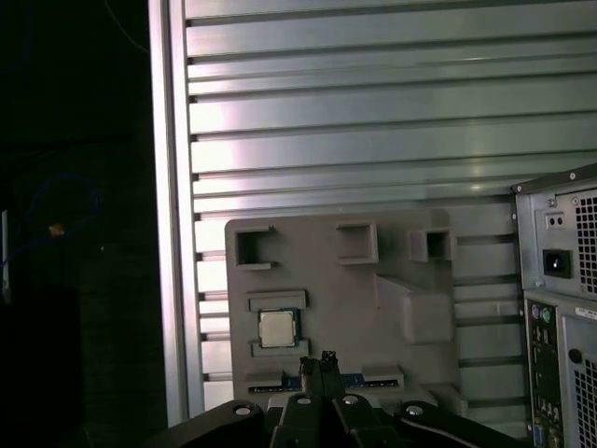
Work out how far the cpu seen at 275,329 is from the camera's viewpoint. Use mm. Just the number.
344

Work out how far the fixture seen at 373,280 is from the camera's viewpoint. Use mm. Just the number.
356

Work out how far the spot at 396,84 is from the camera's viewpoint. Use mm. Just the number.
369

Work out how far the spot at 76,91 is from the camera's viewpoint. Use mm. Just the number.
1247

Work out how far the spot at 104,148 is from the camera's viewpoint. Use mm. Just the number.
1240

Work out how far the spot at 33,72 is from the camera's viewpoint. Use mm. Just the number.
1253

